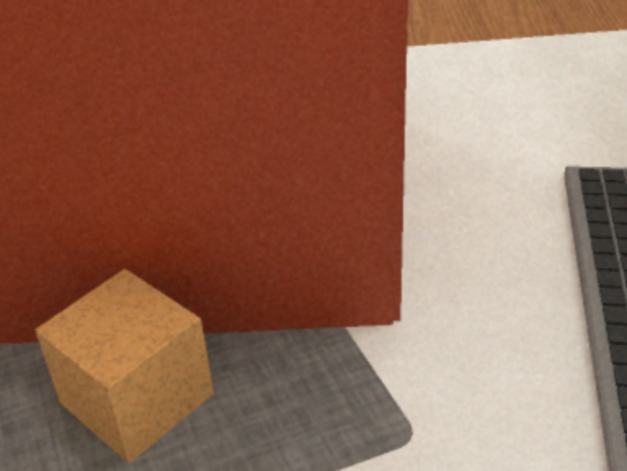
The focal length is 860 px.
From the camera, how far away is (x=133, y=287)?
0.593m

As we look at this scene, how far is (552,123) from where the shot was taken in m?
0.869

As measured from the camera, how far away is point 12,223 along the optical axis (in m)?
0.586

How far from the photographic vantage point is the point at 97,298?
0.586 meters

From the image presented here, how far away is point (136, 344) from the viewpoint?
1.806 feet

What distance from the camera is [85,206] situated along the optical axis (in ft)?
1.904

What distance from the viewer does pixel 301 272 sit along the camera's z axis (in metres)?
0.628
